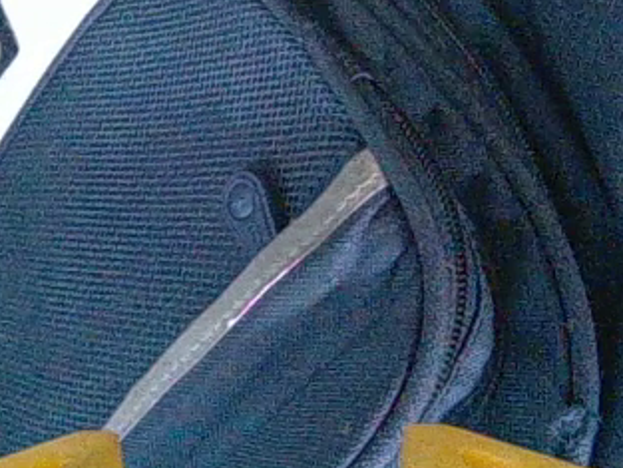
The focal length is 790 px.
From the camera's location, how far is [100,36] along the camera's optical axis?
0.21 m

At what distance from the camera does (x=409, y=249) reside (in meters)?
0.15

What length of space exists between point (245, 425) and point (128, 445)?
3.2cm

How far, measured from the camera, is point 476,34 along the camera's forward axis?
0.19 metres

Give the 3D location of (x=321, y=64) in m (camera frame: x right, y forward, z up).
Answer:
(0.002, 0.170, 0.037)

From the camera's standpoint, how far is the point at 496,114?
0.18 m

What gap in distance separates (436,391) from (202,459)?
5.8cm

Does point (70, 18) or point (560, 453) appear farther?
point (70, 18)

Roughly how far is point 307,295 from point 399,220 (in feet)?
0.08

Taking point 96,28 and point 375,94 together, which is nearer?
point 375,94

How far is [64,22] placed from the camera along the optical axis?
0.24m

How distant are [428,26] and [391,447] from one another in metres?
0.10

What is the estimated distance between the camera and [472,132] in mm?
175

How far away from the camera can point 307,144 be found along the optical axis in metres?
0.17

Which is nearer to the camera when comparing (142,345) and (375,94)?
(375,94)

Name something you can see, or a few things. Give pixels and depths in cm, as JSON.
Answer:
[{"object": "backpack", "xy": [202, 152], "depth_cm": 19.0}]

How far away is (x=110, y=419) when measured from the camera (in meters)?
0.19

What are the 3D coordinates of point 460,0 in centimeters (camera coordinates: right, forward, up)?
(3.6, 19.2, 5.7)
